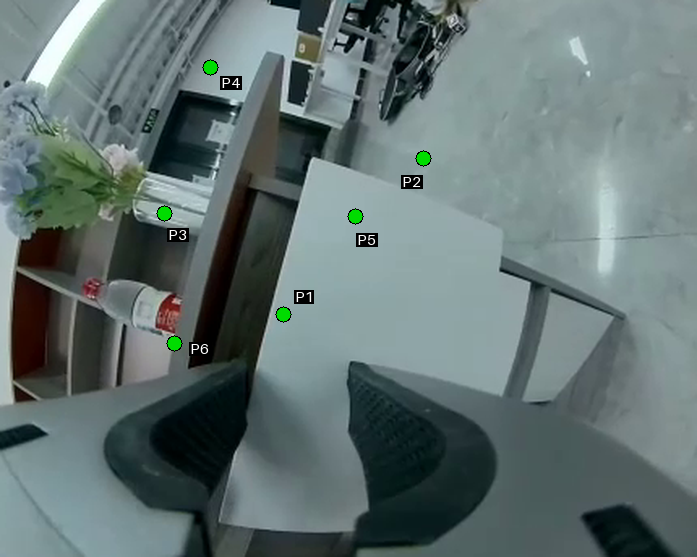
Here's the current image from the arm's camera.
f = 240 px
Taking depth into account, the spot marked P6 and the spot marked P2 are 150.1 cm apart.
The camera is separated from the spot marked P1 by 10.0 cm.
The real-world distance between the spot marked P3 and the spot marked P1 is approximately 23.9 cm.
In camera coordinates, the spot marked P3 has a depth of 22.4 cm.
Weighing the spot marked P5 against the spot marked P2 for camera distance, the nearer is the spot marked P5.
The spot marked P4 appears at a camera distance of 237.0 cm.
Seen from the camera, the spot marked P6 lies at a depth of 11.0 cm.
